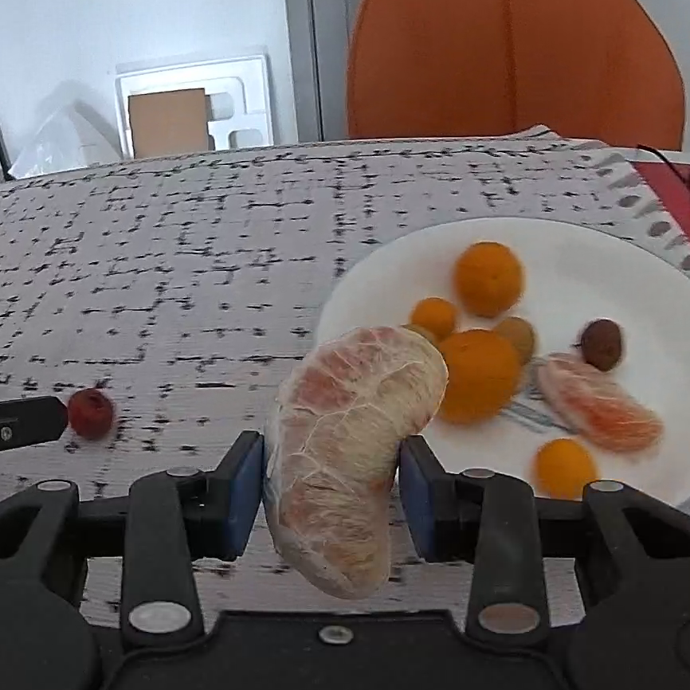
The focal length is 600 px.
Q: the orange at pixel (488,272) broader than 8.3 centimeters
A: no
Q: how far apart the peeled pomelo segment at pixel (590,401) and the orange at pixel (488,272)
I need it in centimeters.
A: about 9.0 centimeters
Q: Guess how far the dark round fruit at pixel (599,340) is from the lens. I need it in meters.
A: about 0.268 meters
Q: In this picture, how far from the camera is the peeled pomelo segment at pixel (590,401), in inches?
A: about 9.4 inches
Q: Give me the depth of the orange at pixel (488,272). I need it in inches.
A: about 11.8 inches
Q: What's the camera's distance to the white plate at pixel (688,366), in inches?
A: about 10.0 inches
